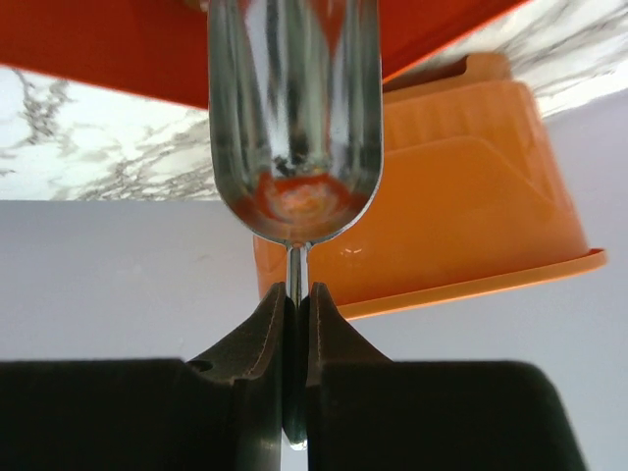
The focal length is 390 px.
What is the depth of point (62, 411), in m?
0.03
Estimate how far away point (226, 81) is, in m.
0.11
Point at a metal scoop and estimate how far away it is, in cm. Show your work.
Pixel: (295, 74)
Edges: (212, 154), (381, 151)
Size in pixels = √((381 - 212)² + (154 - 151)²) = 169 px
Real size ≈ 4.9 cm
Depth = focal length · real size / size in pixels = 390 · 4.9 / 169 = 11.3 cm
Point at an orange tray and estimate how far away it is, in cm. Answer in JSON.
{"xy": [135, 46], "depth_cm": 13.5}
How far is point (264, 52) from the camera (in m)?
0.10
